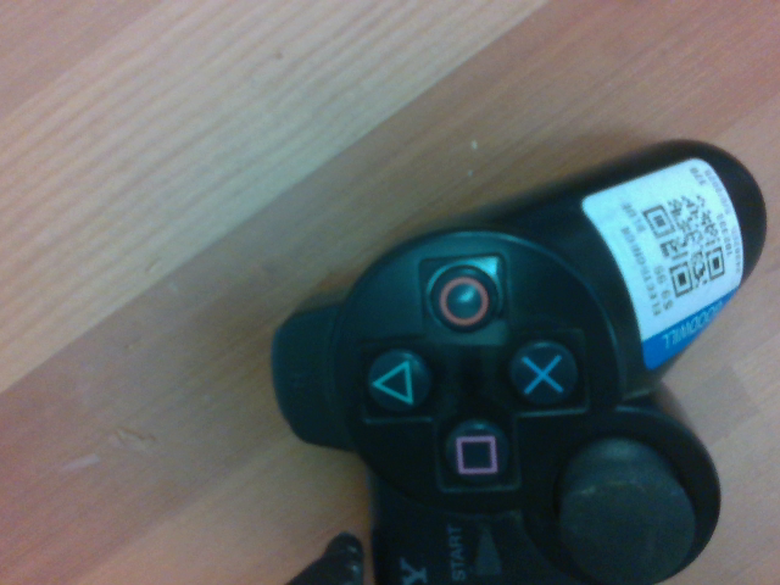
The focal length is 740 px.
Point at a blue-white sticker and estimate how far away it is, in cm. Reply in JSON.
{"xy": [667, 224], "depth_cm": 11.3}
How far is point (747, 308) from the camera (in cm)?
15.2
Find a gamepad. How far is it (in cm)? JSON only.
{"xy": [491, 362], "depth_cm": 10.7}
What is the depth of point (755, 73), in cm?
14.4
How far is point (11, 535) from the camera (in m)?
0.148
